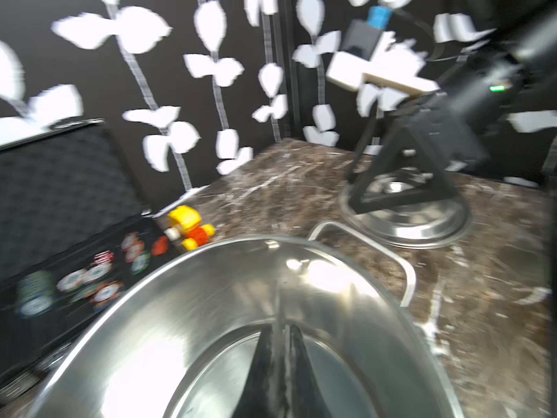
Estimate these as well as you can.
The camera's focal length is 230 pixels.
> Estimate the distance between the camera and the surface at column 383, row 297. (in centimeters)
Estimated at 18.5 centimetres.
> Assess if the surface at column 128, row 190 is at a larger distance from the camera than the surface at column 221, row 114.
No
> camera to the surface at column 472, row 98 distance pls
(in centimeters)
About 17.2 centimetres from the camera.
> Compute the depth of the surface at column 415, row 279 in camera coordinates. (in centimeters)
The camera is 37.0 centimetres from the surface at column 415, row 279.
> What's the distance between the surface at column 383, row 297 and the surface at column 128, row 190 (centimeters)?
My estimate is 53.9 centimetres.
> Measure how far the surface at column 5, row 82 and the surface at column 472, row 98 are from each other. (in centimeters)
About 64.2 centimetres.
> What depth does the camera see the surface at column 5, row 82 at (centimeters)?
Looks like 38.5 centimetres.
